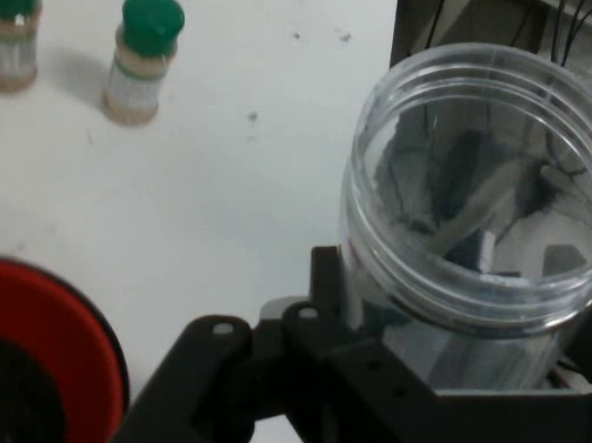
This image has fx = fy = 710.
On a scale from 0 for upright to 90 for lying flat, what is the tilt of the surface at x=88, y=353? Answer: 24 deg
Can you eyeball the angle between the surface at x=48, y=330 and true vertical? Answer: 25 deg
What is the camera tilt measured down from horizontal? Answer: 57 deg
